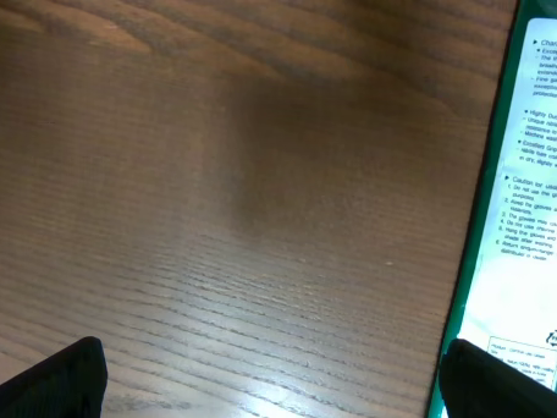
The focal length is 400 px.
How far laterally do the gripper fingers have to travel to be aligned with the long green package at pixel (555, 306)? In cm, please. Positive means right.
+13.9
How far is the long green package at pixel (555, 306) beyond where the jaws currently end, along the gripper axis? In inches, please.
3.3
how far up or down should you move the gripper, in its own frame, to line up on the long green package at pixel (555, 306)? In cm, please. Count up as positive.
-4.9
